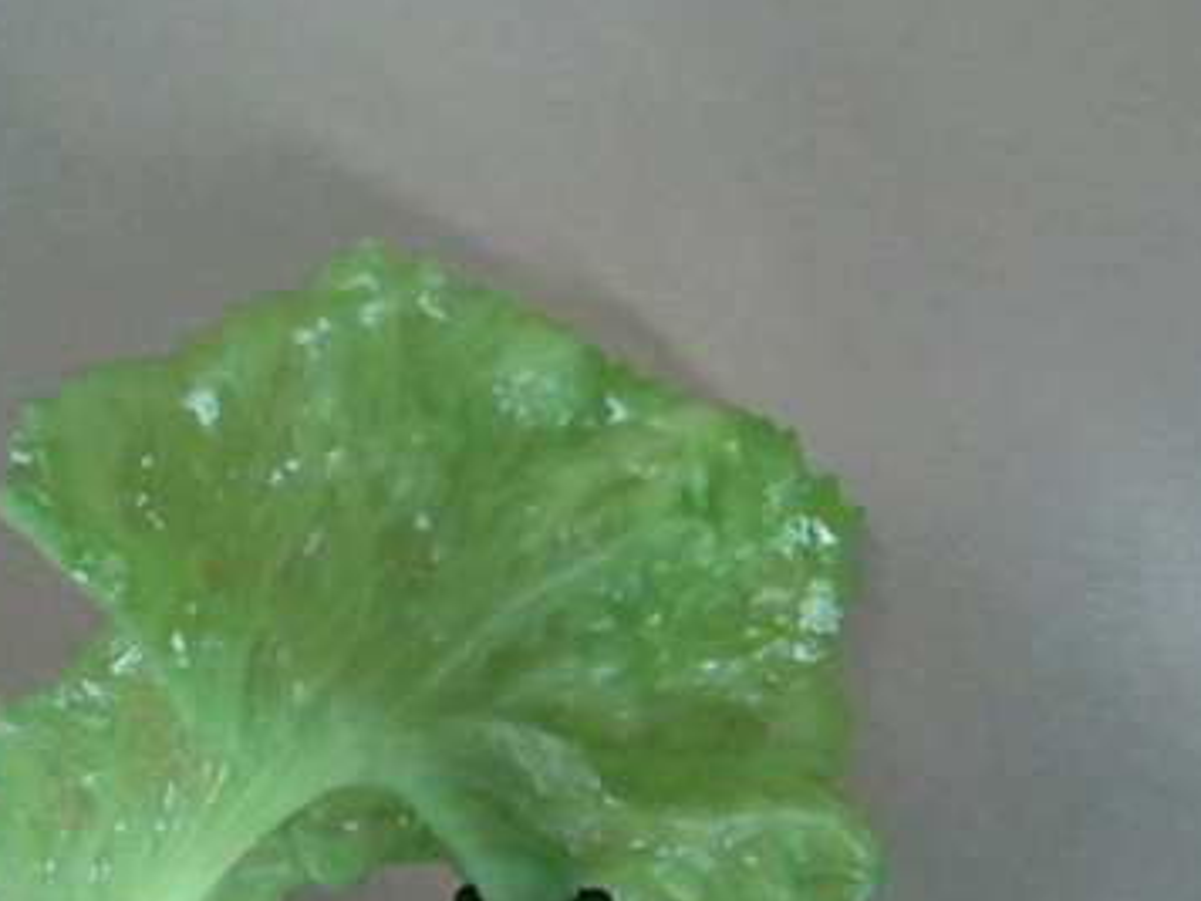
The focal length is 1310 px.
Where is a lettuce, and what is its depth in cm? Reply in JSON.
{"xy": [470, 598], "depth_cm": 15.3}
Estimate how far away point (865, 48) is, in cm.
20.4
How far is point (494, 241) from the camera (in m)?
0.213
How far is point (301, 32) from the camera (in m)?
0.206
